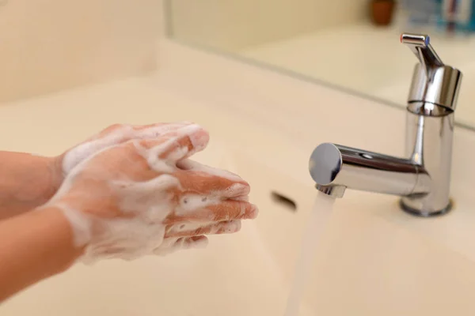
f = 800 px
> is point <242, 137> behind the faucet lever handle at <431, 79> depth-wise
yes
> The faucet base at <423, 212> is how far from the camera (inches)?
31.6in
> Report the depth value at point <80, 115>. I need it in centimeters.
106.6cm
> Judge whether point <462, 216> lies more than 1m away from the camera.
no
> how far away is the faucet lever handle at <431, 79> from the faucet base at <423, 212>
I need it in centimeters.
14.2cm
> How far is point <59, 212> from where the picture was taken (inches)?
25.1in
